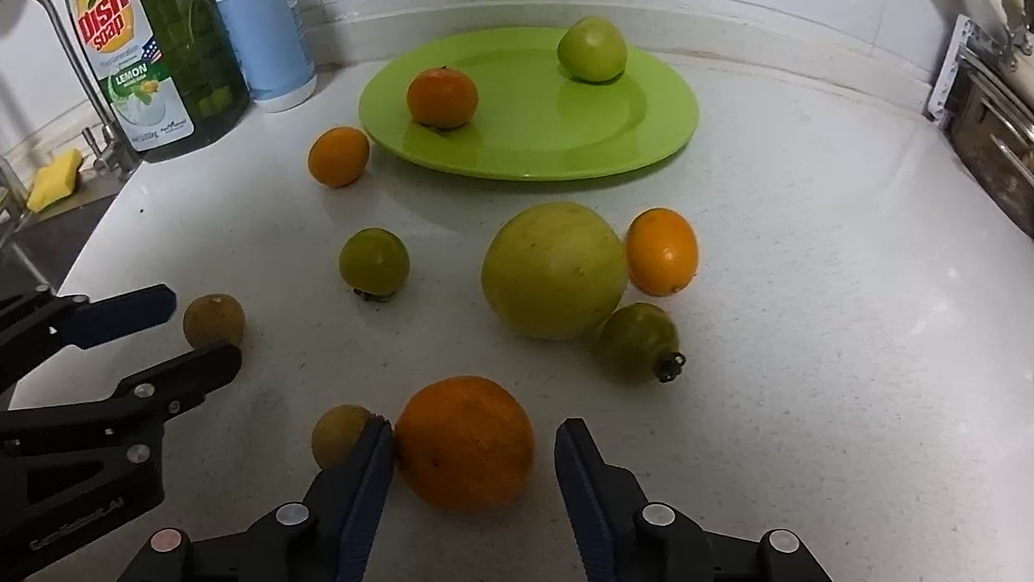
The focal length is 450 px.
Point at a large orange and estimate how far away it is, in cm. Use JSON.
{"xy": [466, 442], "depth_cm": 10.6}
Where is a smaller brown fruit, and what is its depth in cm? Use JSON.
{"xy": [339, 433], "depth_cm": 13.0}
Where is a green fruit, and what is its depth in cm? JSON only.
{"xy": [591, 49], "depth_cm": 25.4}
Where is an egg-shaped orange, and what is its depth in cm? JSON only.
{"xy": [661, 251], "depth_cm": 16.0}
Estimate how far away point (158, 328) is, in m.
0.192
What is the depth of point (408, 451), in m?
0.114
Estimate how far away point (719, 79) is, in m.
0.301
